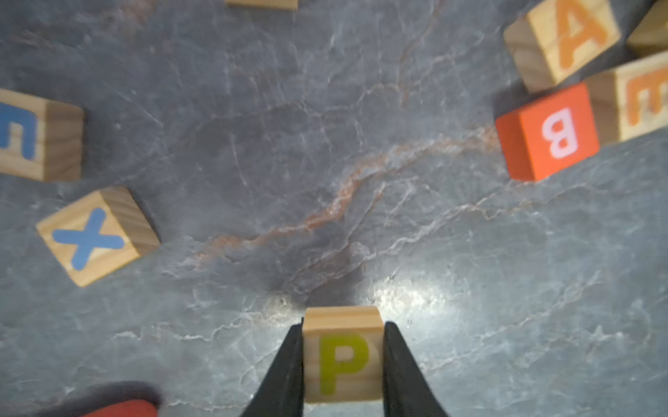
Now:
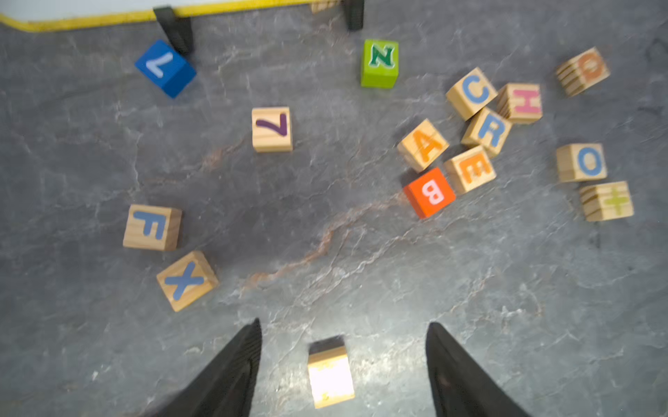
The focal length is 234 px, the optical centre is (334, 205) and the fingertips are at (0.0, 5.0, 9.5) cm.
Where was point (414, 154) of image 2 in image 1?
[547, 48]
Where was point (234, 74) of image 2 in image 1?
out of view
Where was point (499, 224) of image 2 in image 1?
[638, 205]
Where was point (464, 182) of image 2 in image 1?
[622, 122]
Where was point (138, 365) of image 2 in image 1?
[43, 345]
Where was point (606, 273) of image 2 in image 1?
out of view
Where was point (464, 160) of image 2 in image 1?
[640, 75]
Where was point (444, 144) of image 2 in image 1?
[612, 33]
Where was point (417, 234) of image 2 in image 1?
[499, 204]
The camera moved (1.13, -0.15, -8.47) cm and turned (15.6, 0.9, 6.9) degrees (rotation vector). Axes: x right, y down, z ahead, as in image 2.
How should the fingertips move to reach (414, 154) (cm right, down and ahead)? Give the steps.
Same point in image 1: (547, 48)
Lens distortion: small
With the camera's turn undone = (547, 48) rotated by (-15.6, -0.9, -6.9) degrees = (498, 109)
Disparity in x = 498 - 414 = 84 px
Pixels from centre = 498 - 334 = 164 px
Depth = (focal length * move right - pixels from centre * move ahead) / disparity = (234 * 1.13 - 164 * (-8.47)) / 84 = (264.42 - (-1389.08)) / 84 = 1653.5 / 84 = 19.7 cm
Right of the camera: about 6.7 cm
Down from the camera: about -4.0 cm
Offset = (right, down, depth) - fingertips = (6.7, -4.0, 19.7) - (0.0, 5.0, 9.5) = (6.7, -9.0, 10.2) cm
If I closed now, would that point be between the fingertips? no
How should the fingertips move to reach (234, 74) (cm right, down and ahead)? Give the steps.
Same point in image 1: out of view, so can't triangulate
Depth by eye: about 20.3 cm
Right of the camera: about -8.7 cm
Down from the camera: about -10.7 cm
Offset = (right, down, depth) - fingertips = (-8.7, -10.7, 20.3) - (0.0, 5.0, 9.5) = (-8.7, -15.7, 10.8) cm
If I closed now, would that point be between the fingertips? no
